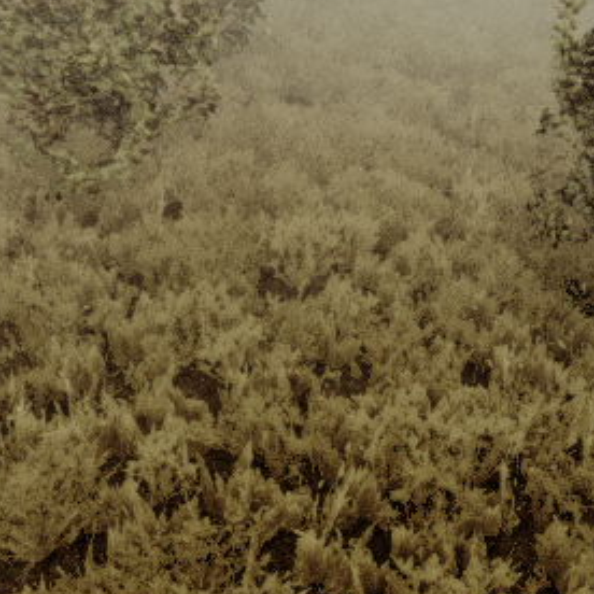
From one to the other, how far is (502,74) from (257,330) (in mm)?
7289

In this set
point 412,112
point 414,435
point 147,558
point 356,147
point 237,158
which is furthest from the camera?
point 412,112

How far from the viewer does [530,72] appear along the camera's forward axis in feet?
33.0

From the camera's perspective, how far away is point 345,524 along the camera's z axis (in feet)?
13.3

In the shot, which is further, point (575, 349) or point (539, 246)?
point (539, 246)

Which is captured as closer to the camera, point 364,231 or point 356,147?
point 364,231

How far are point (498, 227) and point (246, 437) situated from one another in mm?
3597

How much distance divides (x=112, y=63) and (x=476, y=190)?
142 inches

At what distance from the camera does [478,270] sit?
19.4ft

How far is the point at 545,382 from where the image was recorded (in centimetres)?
485

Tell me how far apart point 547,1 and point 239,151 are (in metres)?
12.2

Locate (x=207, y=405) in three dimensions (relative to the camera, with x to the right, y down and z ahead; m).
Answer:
(-0.54, 0.68, 4.62)

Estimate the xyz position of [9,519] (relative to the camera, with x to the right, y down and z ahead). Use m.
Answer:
(-1.36, 1.06, 3.69)

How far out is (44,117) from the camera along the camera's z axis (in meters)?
5.42

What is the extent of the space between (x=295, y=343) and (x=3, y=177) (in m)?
3.20

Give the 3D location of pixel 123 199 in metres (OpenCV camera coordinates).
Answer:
(-1.52, -0.91, 6.47)

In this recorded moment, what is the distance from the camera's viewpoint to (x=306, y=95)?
940cm

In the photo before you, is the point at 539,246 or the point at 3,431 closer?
the point at 3,431

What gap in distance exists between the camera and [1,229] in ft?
18.8

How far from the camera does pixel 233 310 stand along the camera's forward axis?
197 inches

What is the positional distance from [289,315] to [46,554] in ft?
6.62

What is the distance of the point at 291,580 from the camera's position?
3.84m

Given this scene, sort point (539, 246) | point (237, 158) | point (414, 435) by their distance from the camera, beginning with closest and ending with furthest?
point (414, 435)
point (539, 246)
point (237, 158)
